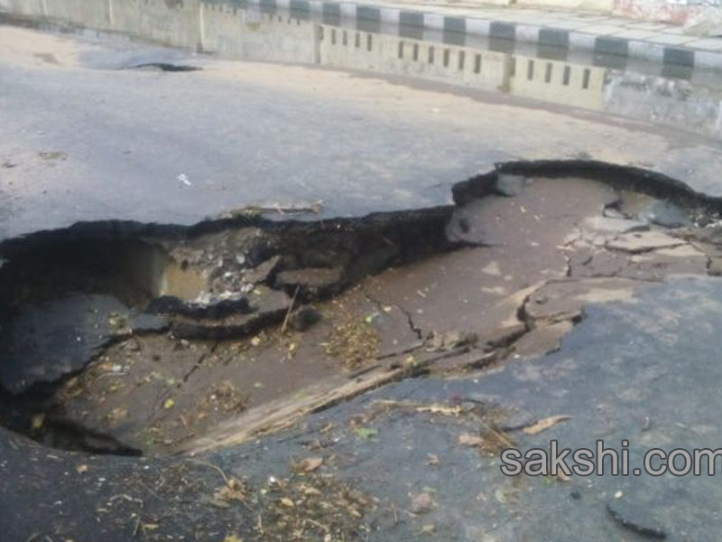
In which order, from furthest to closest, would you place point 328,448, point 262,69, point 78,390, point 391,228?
point 262,69 > point 391,228 > point 78,390 > point 328,448

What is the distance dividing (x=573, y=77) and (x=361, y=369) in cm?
580

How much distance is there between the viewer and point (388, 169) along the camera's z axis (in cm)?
429

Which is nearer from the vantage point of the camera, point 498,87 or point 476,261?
point 476,261

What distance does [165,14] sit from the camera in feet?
42.4

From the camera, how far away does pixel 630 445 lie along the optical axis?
2.27m

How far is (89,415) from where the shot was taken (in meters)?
3.05

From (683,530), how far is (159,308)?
2.28m

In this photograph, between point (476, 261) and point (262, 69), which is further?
point (262, 69)

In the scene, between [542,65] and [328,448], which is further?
[542,65]

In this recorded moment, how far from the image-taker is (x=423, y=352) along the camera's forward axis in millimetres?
3120

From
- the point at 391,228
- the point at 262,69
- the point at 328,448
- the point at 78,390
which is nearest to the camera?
the point at 328,448

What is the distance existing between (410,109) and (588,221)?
2111mm

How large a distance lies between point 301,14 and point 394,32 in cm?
195

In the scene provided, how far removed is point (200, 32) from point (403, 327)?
10.4 m

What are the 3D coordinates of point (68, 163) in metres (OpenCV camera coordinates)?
(-1.60, -0.59, 4.26)

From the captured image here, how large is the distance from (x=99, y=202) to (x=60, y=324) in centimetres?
68

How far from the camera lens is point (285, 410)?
2808 millimetres

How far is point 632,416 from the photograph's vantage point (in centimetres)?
240

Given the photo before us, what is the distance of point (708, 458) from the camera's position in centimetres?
222

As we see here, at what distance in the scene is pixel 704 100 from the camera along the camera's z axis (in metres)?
7.05

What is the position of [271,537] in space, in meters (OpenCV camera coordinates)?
(-0.23, 0.68, 1.98)

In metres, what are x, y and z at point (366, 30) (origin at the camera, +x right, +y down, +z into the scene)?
(0.08, -3.27, 10.55)
